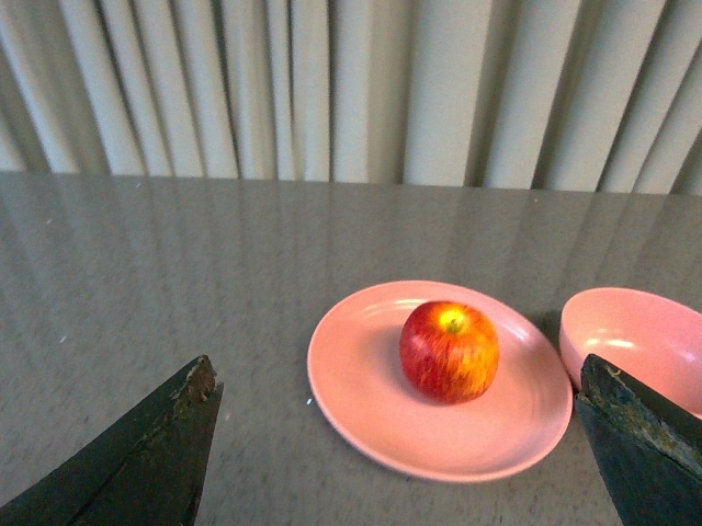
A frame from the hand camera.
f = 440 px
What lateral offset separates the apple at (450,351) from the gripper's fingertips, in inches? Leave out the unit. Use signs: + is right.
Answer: +2.2
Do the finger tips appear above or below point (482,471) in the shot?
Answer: above
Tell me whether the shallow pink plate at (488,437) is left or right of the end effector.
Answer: right
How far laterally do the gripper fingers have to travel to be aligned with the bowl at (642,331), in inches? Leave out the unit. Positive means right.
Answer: +9.4
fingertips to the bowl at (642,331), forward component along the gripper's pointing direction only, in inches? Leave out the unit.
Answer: 8.5
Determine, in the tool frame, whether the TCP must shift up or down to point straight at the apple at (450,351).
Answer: down
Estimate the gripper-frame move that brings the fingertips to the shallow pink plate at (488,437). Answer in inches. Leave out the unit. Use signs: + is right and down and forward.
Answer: +3.4, +7.2, +4.9
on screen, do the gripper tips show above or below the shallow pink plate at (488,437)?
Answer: above
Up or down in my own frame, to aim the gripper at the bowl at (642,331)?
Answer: down
